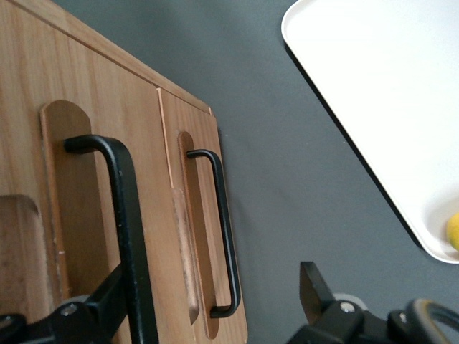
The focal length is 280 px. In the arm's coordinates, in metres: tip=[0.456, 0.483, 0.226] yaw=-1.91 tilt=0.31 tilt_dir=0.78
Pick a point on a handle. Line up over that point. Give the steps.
Handle: pixel (219, 311)
Where the gripper would land: (275, 209)
Error right in the picture ≈ -0.039 m
Error up in the picture ≈ -0.086 m
Picture right, in the arm's axes = (cos(yaw), sin(yaw)) = (cos(-1.91), sin(-1.91)) = (-0.333, -0.943)
Picture up, in the arm's axes = (-sin(yaw), cos(yaw)) = (0.943, -0.333)
Move = error right × picture right + error up × picture up = -0.039 × (-0.333, -0.943) + (-0.086) × (0.943, -0.333) = (-0.068, 0.065) m
Goal = tip + move = (0.456, 0.483) + (-0.068, 0.065) = (0.388, 0.548) m
Distance to move = √((-0.068)² + 0.065²) = 0.094 m
Lined up to begin with (within 0.02 m)? 0.094 ≥ 0.02, so no
